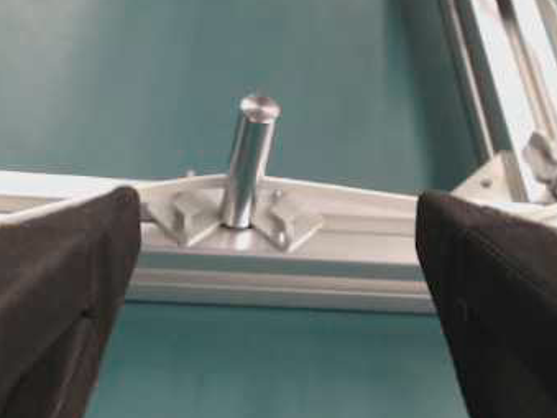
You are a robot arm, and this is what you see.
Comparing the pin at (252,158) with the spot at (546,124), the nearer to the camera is the pin at (252,158).
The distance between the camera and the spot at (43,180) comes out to 0.354 metres.
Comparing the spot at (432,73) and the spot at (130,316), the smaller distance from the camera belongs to the spot at (130,316).
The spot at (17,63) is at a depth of 0.425 metres.
